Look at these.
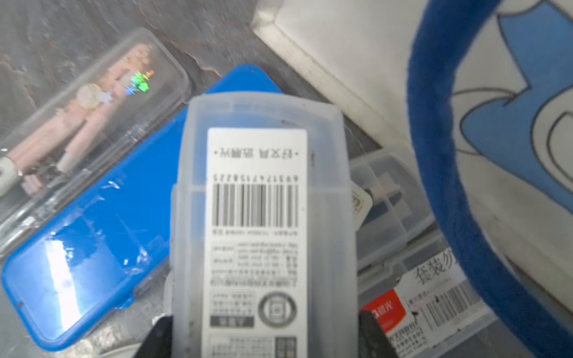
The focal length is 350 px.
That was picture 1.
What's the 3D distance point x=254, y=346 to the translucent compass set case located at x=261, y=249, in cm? 1.7 cm
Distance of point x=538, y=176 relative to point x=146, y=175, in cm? 17.9 cm
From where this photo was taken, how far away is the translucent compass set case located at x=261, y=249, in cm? 7.4 cm
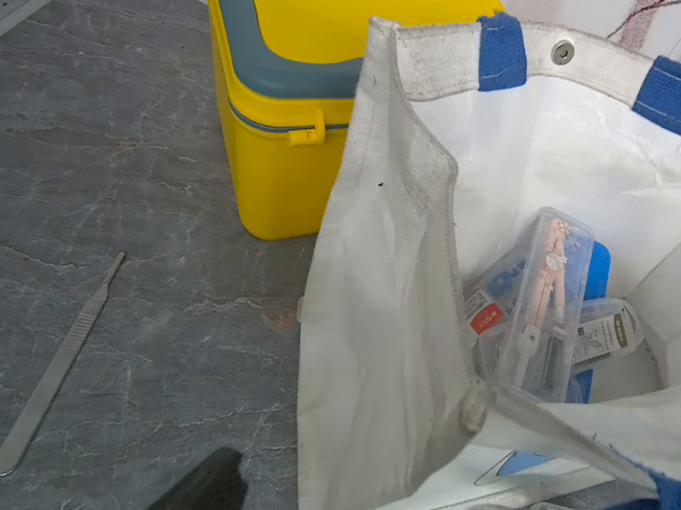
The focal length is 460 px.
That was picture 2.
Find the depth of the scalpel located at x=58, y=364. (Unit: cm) 32.4 cm
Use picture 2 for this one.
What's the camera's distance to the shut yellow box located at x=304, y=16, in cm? 27.8 cm
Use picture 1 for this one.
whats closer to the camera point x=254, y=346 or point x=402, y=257 point x=254, y=346
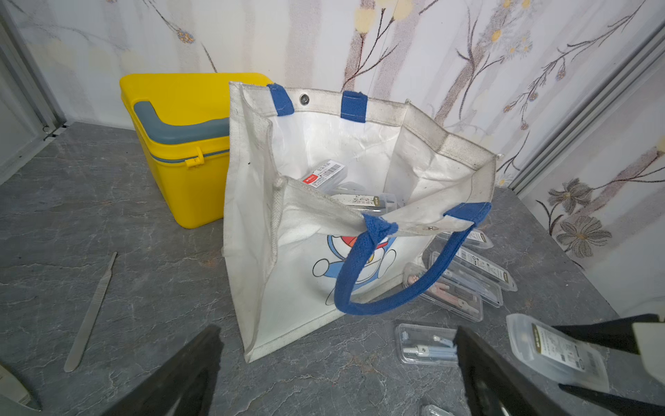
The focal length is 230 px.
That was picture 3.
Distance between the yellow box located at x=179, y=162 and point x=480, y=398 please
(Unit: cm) 31.0 cm
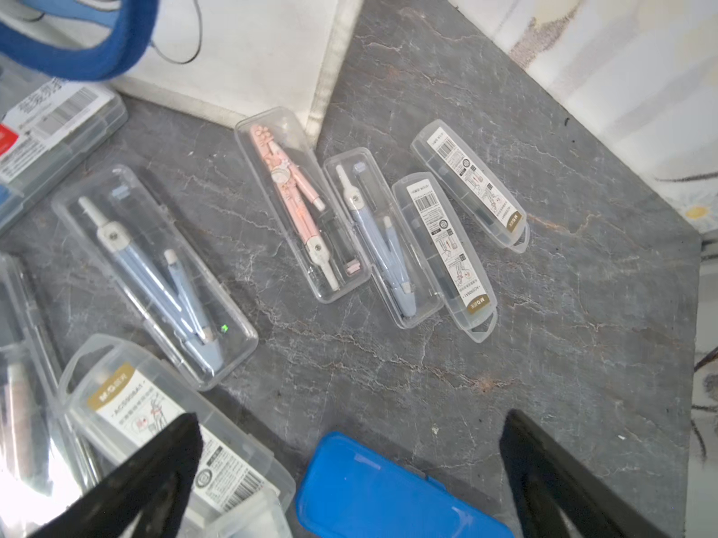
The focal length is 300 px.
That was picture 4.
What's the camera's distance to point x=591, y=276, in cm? 33.9 cm
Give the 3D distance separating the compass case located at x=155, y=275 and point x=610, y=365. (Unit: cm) 41.2 cm
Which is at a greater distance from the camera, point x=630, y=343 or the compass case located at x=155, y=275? point x=630, y=343
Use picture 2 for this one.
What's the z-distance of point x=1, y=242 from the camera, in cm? 35.4 cm
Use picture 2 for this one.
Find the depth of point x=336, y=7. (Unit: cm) 28.7 cm
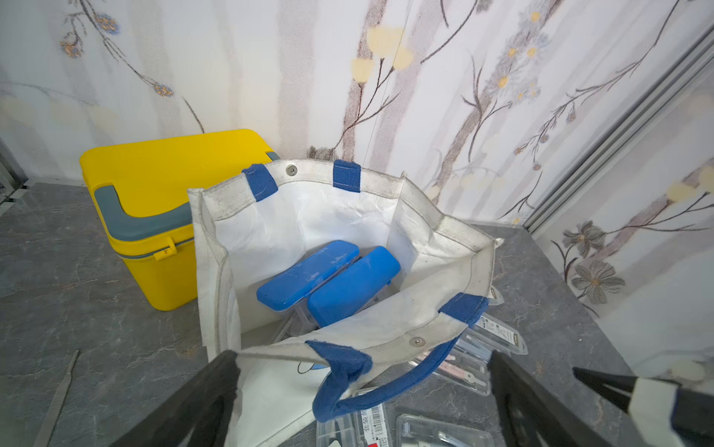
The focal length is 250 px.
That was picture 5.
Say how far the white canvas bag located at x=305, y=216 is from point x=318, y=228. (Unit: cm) 3.0 cm
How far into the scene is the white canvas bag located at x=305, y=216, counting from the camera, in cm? 33.7 cm
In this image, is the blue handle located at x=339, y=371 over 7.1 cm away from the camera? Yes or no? yes
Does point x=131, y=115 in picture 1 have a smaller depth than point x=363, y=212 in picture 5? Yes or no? yes
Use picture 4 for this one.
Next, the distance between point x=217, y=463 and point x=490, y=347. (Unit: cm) 22.4 cm
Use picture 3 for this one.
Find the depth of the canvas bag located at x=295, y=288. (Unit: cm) 25.6 cm
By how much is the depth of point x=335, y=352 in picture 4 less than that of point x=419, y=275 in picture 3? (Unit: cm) 16.4 cm
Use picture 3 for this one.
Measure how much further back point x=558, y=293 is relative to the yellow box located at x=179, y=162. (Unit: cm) 22.2 cm
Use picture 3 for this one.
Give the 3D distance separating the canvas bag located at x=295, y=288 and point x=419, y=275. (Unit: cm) 22.7 cm
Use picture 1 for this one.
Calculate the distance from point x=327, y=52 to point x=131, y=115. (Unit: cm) 11.4 cm
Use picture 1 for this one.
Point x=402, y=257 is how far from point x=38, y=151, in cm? 19.2 cm
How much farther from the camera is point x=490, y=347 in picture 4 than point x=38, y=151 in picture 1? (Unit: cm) 9.7 cm
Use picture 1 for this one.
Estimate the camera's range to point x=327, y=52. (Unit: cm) 19.2 cm
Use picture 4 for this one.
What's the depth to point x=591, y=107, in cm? 41.2 cm
